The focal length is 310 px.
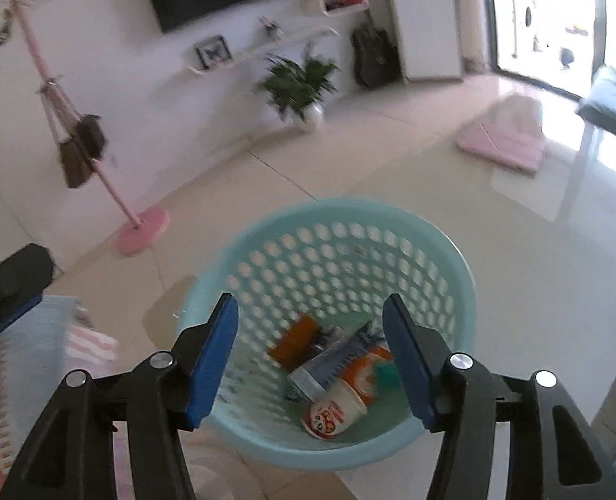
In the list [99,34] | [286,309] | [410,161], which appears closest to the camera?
[286,309]

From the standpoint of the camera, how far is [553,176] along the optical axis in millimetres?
548

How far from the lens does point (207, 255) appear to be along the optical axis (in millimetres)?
1277

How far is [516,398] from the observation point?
0.205 ft

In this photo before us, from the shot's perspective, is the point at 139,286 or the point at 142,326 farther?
the point at 139,286

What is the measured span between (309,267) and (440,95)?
1.959 meters

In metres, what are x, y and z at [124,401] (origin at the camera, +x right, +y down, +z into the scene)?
(-0.049, 0.042, 0.064)

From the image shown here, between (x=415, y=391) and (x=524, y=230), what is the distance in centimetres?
55.6

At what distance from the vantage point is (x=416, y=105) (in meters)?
1.707

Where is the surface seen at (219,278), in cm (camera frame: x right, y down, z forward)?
(-9.0, 3.0, 30.1)

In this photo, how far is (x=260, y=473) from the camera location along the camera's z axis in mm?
408

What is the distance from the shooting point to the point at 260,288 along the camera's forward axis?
1.123 feet

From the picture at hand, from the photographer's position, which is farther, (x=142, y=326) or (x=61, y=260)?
(x=61, y=260)

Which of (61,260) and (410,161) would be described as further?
(61,260)

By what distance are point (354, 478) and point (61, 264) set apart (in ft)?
6.778

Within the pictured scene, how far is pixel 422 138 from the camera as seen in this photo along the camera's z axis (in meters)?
1.449

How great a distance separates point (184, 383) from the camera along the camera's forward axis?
7.3 centimetres

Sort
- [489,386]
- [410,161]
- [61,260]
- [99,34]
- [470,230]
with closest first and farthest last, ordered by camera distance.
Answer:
[489,386] < [470,230] < [410,161] < [99,34] < [61,260]

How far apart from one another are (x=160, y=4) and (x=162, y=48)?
254mm

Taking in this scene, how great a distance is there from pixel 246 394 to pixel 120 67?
5.457 feet

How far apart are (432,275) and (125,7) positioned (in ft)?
5.815

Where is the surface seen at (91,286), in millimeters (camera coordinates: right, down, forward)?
(-1190, 223, 1372)

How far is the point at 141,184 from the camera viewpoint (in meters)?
1.599
